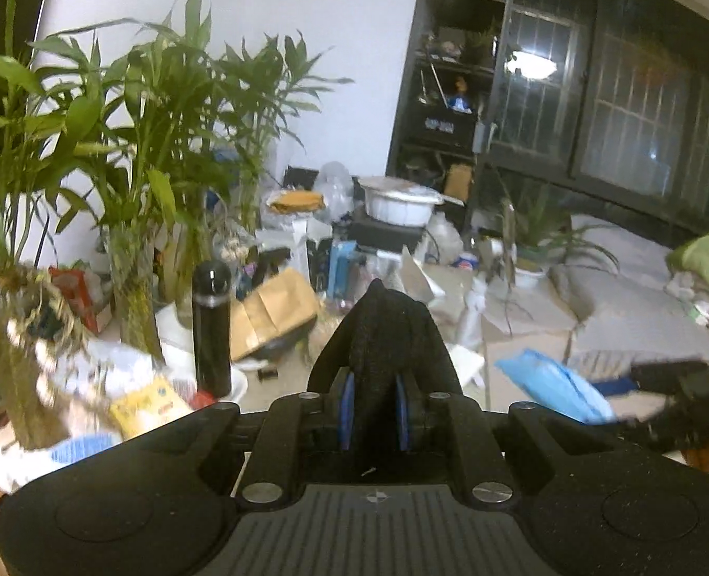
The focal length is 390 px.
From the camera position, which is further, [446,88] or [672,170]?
[672,170]

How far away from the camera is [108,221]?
484mm

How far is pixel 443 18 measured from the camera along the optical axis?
54.79 inches

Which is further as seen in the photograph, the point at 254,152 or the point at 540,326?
the point at 540,326

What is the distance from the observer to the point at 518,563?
0.137 ft

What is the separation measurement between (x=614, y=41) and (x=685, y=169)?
0.964 m

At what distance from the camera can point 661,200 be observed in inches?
75.05

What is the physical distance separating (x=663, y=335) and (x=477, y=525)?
1.839 metres

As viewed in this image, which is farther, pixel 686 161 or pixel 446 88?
pixel 686 161

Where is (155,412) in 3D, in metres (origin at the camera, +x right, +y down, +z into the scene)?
(-0.300, 0.185, 0.506)

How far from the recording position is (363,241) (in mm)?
1107

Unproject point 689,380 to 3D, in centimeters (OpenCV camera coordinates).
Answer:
(28.1, 7.9, 22.8)

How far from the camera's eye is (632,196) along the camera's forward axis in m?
1.939

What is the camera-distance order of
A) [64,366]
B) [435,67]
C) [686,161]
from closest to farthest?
[64,366], [435,67], [686,161]

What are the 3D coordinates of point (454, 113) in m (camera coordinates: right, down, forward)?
(0.395, -0.702, 1.411)

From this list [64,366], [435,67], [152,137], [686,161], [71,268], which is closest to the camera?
[64,366]

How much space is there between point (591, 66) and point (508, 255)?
201.0 centimetres

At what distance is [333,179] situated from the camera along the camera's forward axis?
1271 millimetres

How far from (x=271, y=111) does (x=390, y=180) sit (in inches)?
18.54

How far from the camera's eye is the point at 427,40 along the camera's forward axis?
142.5 cm

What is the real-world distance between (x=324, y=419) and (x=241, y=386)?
617 millimetres

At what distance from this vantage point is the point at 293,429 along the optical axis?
0.082 m

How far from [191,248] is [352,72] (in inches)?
44.38
